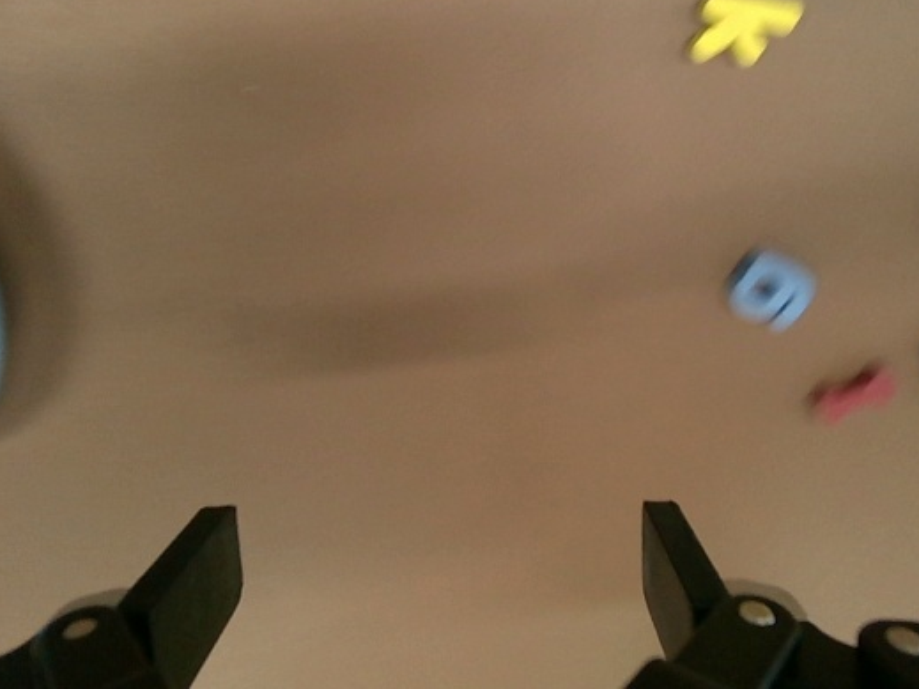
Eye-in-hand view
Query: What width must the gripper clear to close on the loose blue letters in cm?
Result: 3.5
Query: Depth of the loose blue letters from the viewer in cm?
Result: 28.3
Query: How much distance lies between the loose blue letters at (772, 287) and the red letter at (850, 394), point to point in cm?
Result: 6.7
